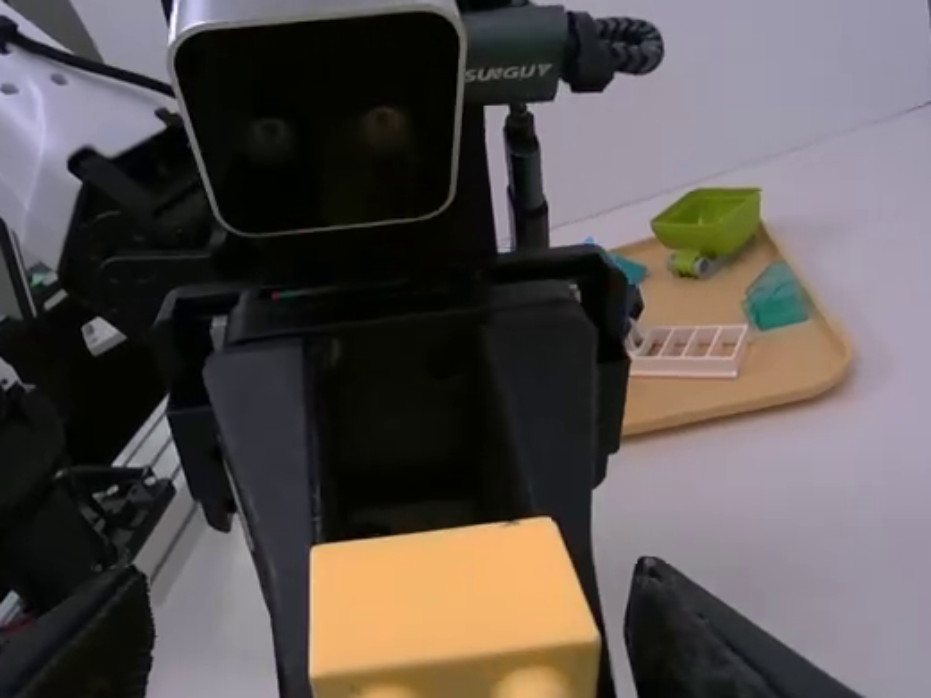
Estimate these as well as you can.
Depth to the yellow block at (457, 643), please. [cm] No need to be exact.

8

